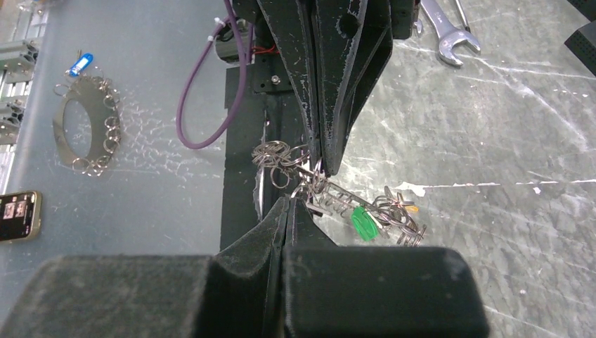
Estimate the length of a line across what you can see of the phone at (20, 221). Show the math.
Real size ≈ 7.3 cm
Endpoints: (20, 192), (20, 239)
Size in the image = 239 − 192 = 47 px
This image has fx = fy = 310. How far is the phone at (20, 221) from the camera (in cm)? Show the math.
Distance from the camera = focal length × real size / size in the image = 310 × 7.3 / 47 = 48.1 cm
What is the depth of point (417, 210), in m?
0.35
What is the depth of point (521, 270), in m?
0.32
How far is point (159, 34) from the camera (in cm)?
50.1
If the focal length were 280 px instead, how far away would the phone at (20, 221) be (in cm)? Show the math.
Distance from the camera = focal length × real size / size in the image = 280 × 7.3 / 47 = 43.5 cm
